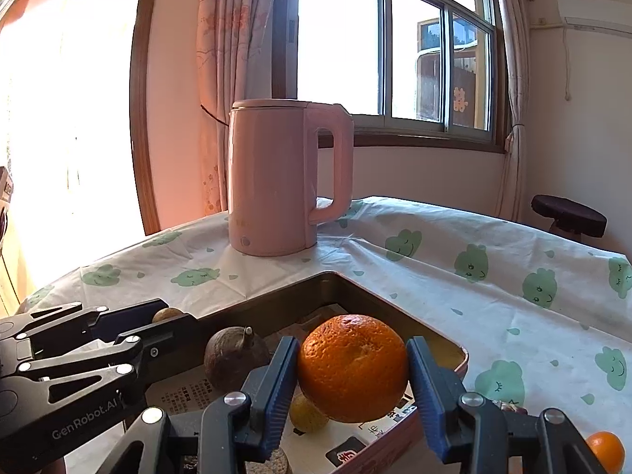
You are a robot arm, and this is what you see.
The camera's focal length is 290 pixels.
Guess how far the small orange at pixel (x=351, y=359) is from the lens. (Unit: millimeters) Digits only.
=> 99
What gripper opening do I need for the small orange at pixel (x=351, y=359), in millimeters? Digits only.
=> 41
